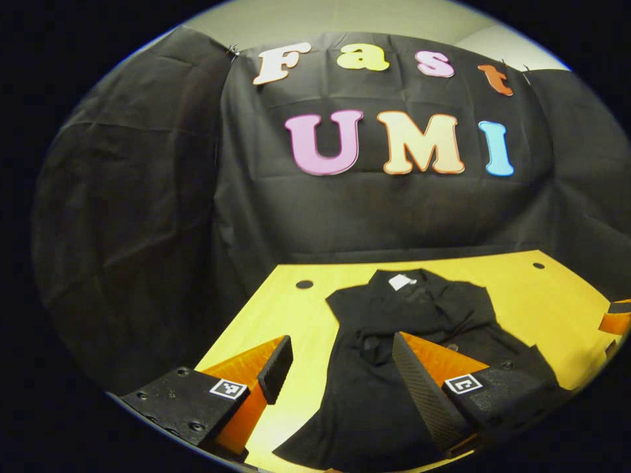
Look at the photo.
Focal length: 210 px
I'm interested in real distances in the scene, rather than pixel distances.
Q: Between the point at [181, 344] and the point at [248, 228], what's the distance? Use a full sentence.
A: The direct distance between the point at [181, 344] and the point at [248, 228] works out to 607mm.
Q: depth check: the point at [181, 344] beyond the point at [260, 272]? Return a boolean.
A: false
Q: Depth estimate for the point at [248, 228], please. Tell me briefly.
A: The point at [248, 228] appears at a camera distance of 889mm.
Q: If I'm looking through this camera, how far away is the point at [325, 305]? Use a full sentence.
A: The camera's distance to the point at [325, 305] comes out to 454mm.
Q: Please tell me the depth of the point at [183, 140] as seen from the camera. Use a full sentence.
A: The range from the camera to the point at [183, 140] is 549mm.
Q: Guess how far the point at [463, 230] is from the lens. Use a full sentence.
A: The picture puts the point at [463, 230] at a depth of 697mm.
